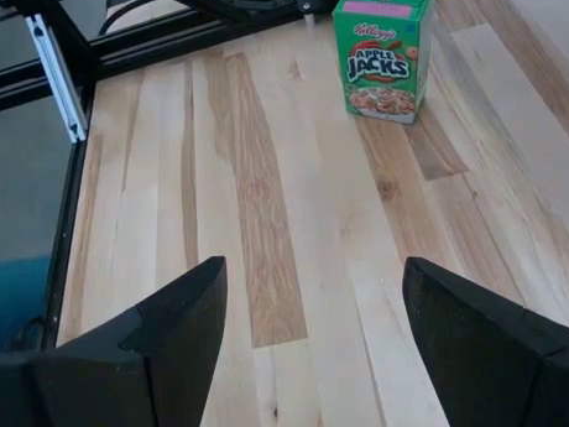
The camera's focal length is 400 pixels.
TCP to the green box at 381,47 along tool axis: 27.8 cm.
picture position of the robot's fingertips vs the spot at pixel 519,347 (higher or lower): Higher.
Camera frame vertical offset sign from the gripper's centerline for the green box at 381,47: Up.
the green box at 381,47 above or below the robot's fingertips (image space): Above.
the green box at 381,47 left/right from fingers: 7.7 cm to the right.
